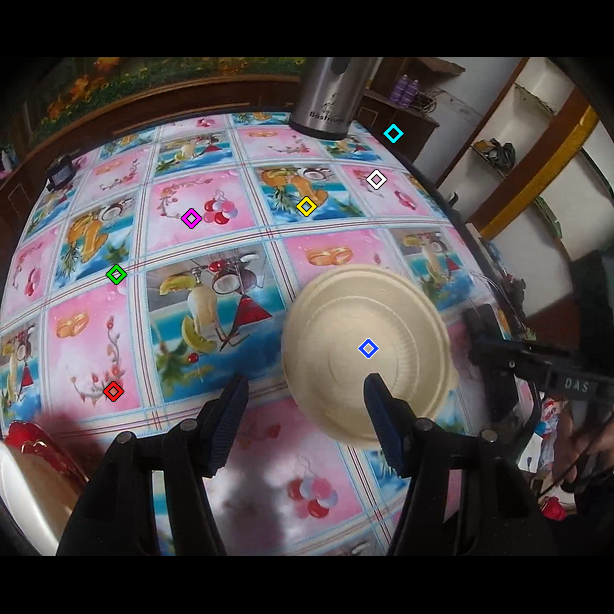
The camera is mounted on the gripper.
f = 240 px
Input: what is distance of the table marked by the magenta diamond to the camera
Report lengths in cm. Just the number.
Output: 22.5
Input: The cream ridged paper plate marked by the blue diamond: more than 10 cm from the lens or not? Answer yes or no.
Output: yes
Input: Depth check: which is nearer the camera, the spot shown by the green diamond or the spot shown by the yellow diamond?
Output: spot shown by the green diamond
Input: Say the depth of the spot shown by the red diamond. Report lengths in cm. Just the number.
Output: 14.4
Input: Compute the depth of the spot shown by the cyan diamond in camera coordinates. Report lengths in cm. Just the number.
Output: 102.7
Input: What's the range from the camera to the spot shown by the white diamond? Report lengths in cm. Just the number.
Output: 33.8
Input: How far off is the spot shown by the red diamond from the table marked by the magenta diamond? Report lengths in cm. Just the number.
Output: 19.5
